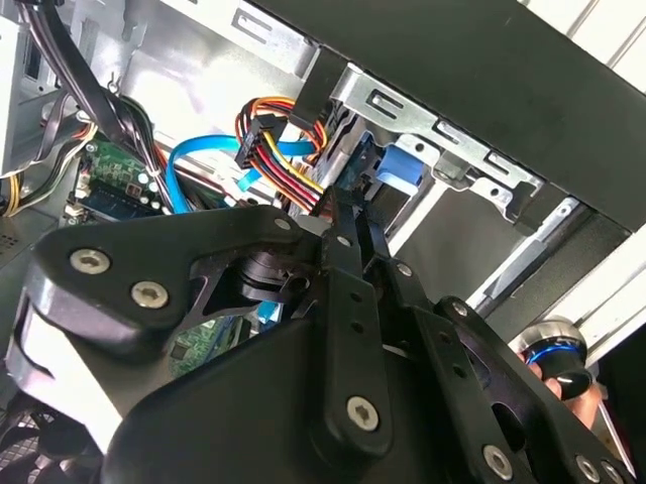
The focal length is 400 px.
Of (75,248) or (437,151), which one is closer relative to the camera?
(75,248)

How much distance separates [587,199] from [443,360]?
0.093 metres

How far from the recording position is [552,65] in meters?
0.115

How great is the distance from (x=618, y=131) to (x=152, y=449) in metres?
0.150

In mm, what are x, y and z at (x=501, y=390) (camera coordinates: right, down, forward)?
(45, 38, 99)

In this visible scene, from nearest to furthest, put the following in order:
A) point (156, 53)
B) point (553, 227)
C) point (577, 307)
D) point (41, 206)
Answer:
point (553, 227), point (156, 53), point (41, 206), point (577, 307)

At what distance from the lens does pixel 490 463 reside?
0.209ft

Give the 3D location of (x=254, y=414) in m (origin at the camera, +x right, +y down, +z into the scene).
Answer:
(-0.010, 0.027, 0.062)

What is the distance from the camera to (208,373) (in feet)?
0.214

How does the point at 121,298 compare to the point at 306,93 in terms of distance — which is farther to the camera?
the point at 306,93

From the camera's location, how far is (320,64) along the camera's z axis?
121mm

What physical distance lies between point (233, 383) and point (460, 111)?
102 millimetres

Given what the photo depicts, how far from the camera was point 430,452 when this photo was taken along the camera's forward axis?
70 mm

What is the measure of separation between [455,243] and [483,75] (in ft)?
0.439

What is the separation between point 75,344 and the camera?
0.214 feet

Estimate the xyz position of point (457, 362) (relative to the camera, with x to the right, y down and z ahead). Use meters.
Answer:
(0.030, 0.026, 0.086)

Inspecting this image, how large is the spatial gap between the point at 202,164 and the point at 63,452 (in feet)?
0.843

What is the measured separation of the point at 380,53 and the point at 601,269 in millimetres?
351

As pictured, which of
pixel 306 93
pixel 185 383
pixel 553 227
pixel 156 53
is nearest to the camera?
pixel 185 383

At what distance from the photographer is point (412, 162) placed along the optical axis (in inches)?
5.83

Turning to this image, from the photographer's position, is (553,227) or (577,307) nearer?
(553,227)

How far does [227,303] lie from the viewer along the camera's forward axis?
0.355 ft

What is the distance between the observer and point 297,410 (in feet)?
0.217
